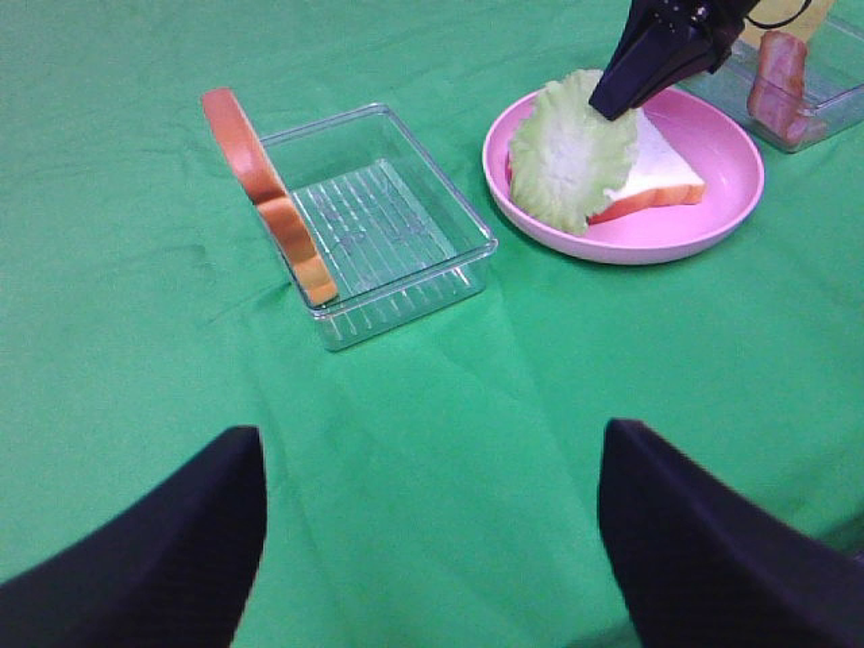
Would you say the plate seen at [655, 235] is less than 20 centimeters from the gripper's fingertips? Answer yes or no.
no
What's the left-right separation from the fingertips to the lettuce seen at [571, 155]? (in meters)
right 0.108 meters
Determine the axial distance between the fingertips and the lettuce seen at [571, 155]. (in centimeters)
38.3 centimeters
